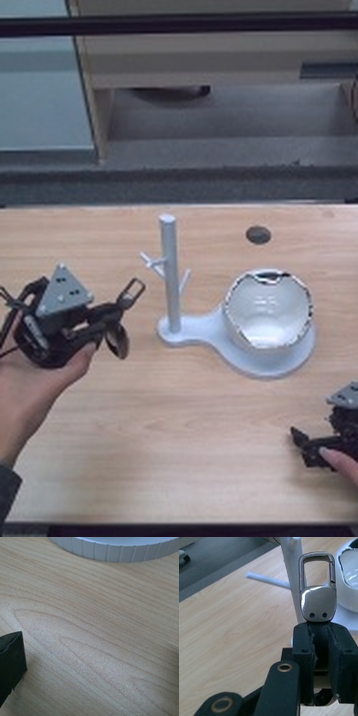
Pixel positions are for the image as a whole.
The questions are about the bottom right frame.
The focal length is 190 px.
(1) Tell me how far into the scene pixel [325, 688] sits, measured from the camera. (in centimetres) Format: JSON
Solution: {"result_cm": 10}
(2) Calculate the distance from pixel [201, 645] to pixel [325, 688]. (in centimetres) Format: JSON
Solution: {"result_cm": 32}
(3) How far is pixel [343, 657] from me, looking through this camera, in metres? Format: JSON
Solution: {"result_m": 0.07}
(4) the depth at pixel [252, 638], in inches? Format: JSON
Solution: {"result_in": 14}
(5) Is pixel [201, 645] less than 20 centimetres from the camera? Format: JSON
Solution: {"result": false}
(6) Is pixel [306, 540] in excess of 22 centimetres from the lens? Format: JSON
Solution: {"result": true}
